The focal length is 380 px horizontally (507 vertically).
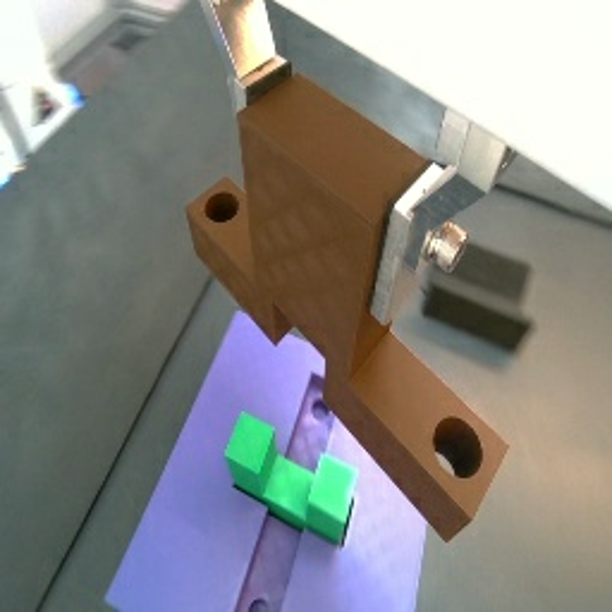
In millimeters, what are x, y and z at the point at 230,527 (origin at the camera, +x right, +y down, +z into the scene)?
(-58, 139, 317)

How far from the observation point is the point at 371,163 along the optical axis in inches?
4.92

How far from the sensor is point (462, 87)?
0.227ft

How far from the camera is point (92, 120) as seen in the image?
16.14 inches

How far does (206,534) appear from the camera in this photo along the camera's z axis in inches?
12.37

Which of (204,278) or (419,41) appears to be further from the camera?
(204,278)

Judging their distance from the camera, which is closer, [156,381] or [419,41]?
[419,41]

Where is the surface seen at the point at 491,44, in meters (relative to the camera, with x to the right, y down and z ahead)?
(0.032, -0.034, 0.063)

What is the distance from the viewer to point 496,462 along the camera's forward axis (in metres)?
0.156

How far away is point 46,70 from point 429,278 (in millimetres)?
554

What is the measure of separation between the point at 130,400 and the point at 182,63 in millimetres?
339

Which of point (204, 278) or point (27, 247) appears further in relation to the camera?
point (204, 278)

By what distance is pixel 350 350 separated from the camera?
156mm

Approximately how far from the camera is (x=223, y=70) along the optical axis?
550mm

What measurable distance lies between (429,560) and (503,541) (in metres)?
0.077

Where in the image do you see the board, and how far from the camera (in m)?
(206, 469), 0.339 m

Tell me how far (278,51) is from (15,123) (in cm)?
41.0

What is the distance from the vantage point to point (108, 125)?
1.386ft
